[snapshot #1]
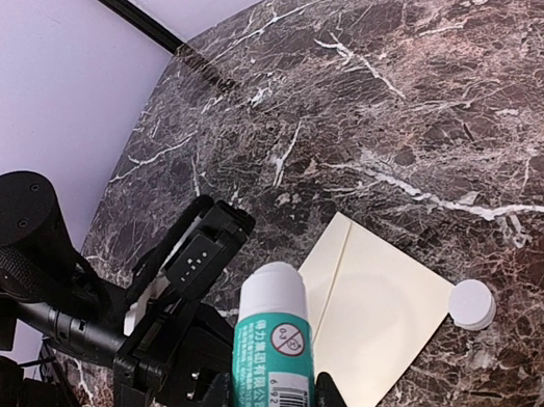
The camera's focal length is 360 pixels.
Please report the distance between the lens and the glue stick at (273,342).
Roughly 88 millimeters
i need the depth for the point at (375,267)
Roughly 221 millimeters
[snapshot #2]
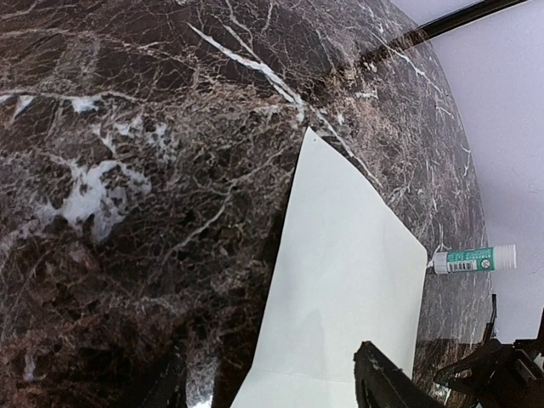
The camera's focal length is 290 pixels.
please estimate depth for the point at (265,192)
Roughly 135 millimeters
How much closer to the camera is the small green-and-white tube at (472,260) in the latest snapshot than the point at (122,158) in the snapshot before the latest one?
427 millimeters
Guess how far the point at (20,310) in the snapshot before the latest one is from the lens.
Roughly 198 millimeters
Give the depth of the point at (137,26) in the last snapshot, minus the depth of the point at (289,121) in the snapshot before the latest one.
-243 millimeters
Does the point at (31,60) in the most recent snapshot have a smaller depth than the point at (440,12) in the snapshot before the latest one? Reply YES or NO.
YES
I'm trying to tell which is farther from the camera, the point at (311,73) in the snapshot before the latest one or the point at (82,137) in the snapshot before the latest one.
The point at (82,137) in the snapshot before the latest one
